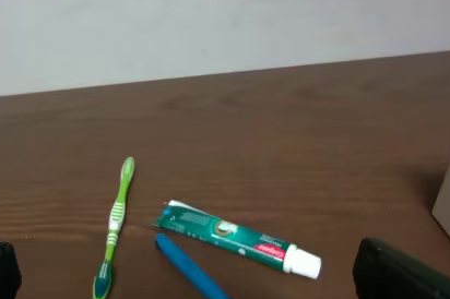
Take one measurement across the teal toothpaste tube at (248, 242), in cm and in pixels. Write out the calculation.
Actual size ~ 14.1 cm
Endpoints: (162, 211), (319, 269)
Size in pixels = sqrt((319 - 162)**2 + (269 - 211)**2) = 167 px
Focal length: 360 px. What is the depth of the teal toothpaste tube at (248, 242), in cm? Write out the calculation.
Distance = focal length * actual size / size in pixels = 360 * 14.1 / 167 = 30.4 cm
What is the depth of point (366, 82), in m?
0.526
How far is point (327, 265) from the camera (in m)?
0.273
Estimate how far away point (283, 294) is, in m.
0.257
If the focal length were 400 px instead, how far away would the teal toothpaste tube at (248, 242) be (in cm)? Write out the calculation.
Distance = focal length * actual size / size in pixels = 400 * 14.1 / 167 = 33.8 cm
